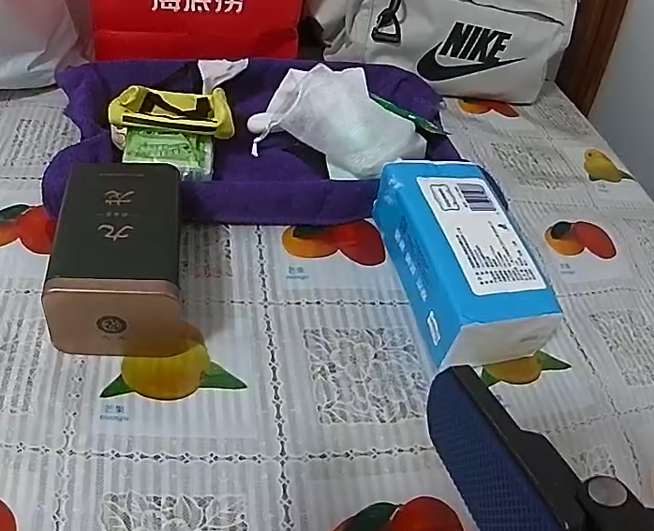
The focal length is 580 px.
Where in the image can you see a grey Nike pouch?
[453,18]

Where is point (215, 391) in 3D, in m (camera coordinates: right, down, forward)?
(-0.065, 0.078, 0.341)

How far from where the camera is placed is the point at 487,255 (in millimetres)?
390

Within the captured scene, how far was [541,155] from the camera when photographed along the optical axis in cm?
61.8

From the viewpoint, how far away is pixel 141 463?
0.297m

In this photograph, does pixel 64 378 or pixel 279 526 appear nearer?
pixel 279 526

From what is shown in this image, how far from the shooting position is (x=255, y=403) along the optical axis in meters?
0.342

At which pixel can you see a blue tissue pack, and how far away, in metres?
[468, 261], 0.380 metres

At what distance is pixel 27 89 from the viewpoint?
0.522 meters

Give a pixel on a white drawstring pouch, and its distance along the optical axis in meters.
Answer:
(346,116), 0.478 meters

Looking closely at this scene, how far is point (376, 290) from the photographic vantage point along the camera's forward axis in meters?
0.430

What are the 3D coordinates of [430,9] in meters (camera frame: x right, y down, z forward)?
(0.125, -0.275, 0.587)

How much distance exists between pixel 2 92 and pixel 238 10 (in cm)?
26.7

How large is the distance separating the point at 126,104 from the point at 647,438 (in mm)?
494

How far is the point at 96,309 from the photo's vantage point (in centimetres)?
30.9

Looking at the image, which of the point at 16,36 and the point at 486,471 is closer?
the point at 486,471

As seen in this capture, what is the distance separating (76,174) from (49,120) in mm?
185

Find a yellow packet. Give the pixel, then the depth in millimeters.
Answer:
[172, 111], 464 millimeters

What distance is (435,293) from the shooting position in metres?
0.377

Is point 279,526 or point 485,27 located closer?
point 279,526

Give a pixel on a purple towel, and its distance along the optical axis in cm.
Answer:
[257, 200], 42.8 cm

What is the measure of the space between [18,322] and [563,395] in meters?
0.383
